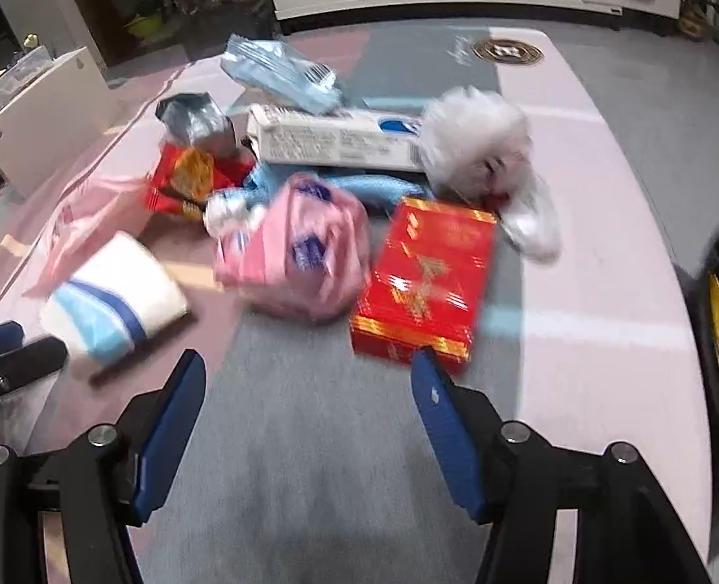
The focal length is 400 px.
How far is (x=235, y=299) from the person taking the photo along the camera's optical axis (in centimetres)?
23.2

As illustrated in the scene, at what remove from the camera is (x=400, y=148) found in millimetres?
241

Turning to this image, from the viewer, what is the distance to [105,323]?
0.19 m

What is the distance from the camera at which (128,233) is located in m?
0.25

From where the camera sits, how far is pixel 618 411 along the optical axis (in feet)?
0.53

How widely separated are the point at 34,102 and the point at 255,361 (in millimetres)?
427

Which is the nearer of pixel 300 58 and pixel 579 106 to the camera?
pixel 300 58

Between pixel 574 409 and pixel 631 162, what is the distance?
20.8cm

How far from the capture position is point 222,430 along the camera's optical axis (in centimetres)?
18.6

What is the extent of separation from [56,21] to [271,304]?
3.14m

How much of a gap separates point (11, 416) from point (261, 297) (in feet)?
0.73

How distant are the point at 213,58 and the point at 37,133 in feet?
0.92

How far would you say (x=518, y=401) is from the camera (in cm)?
17.5

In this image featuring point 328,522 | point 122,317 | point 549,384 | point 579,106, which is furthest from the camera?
point 579,106

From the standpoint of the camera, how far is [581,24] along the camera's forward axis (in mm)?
1365

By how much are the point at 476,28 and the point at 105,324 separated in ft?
1.71

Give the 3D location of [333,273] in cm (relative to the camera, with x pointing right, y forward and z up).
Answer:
(-1.2, 19.1, 0.9)

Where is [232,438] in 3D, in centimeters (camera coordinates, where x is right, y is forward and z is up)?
(-6.1, 18.3, -7.5)

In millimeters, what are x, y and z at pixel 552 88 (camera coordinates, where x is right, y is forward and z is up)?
(193, 317, 188)

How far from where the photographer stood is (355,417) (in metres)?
0.18

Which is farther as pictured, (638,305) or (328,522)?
(638,305)

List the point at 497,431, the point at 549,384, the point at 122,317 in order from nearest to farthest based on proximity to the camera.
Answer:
the point at 497,431 < the point at 549,384 < the point at 122,317
